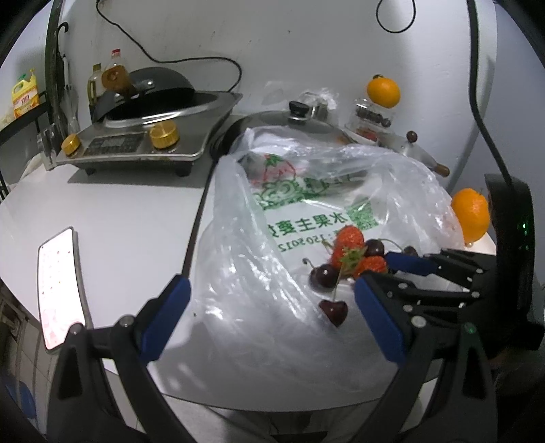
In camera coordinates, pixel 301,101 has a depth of 0.486 m.
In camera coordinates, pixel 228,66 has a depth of 0.507 m.
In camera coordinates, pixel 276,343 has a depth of 0.148 m.
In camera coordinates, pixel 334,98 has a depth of 0.472 m.
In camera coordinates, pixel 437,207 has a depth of 0.186 m.
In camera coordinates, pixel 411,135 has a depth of 0.363 m.
